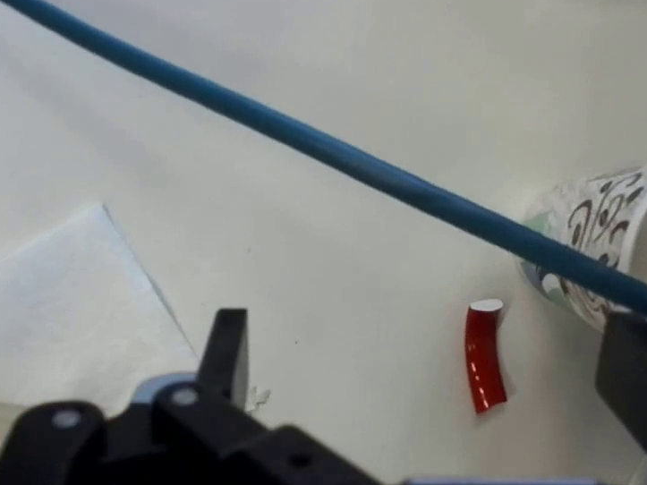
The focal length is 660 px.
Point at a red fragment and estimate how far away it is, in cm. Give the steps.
Pixel: (484, 359)
Opposite edges: (483, 300), (486, 412)
Span in the image = sqrt((486 - 483)**2 + (412 - 300)**2) = 112 px
Real span ~ 5.5 cm
Depth = focal length * real span / span in the image = 660 * 5.5 / 112 = 32.4 cm
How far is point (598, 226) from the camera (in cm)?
23.5
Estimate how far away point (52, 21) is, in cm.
23.0
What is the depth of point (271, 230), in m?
0.306
